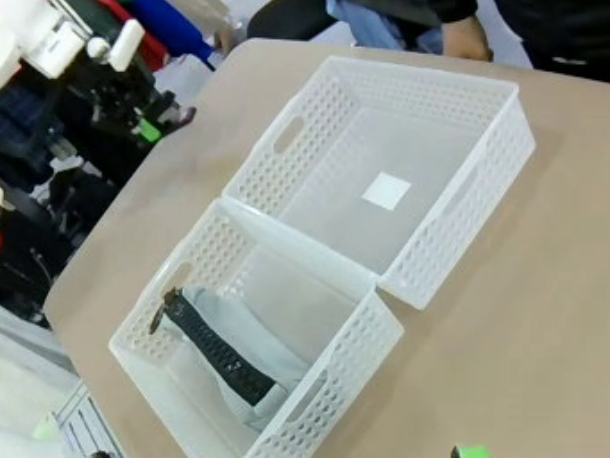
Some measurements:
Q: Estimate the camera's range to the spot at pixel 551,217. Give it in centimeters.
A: Approximately 53.0 centimeters.
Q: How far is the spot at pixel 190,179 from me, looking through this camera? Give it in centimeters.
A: 96.4 centimeters, roughly.
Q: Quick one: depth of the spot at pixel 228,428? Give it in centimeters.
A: It's roughly 62.1 centimeters from the lens.
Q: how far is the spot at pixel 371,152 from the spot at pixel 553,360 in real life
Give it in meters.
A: Straight line: 0.346 meters.
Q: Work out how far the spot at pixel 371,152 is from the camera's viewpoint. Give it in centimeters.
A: It's roughly 72.9 centimeters from the lens.
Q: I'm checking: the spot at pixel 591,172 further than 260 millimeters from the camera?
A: Yes.
